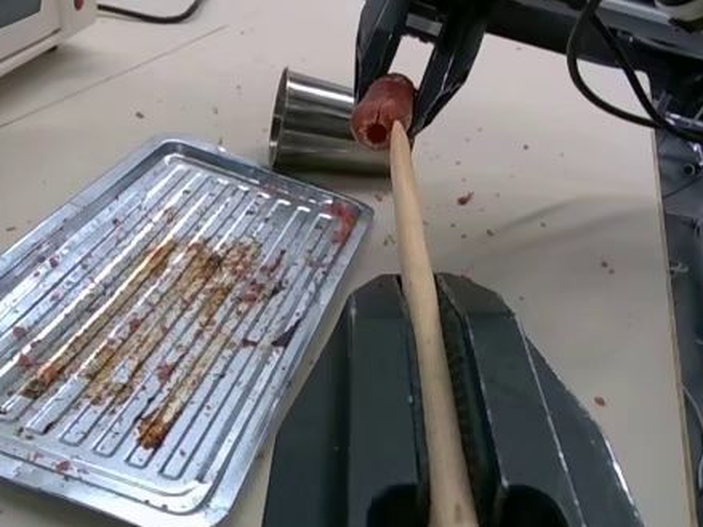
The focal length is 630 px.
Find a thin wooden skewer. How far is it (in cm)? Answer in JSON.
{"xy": [423, 351], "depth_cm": 7.7}
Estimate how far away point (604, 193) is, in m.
0.437
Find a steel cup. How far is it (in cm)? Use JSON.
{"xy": [316, 125], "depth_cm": 37.4}
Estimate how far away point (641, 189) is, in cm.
45.4
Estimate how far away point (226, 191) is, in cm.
35.4
